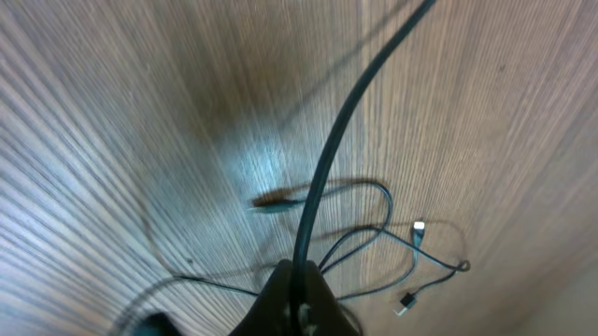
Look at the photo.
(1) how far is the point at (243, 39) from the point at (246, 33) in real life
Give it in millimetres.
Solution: About 3mm.
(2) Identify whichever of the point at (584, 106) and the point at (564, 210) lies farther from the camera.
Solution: The point at (564, 210).
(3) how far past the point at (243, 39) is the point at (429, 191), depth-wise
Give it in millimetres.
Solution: About 108mm.
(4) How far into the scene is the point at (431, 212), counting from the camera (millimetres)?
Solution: About 252mm.
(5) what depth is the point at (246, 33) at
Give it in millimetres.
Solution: About 120mm.
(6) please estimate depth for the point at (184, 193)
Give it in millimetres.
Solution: About 170mm.
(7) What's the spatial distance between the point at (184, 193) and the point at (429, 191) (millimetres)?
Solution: About 174mm.
